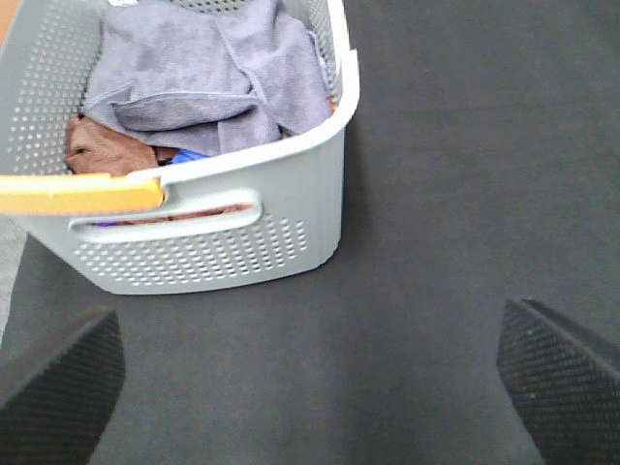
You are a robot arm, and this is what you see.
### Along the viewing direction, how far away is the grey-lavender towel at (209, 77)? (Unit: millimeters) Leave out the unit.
492

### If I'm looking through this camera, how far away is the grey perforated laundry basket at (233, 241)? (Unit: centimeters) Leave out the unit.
34.9

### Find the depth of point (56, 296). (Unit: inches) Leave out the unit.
17.4

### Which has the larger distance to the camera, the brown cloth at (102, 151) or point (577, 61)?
point (577, 61)

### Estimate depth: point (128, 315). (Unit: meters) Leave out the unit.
0.428

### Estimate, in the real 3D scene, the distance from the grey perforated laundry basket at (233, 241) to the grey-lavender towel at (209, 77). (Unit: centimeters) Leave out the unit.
21.9

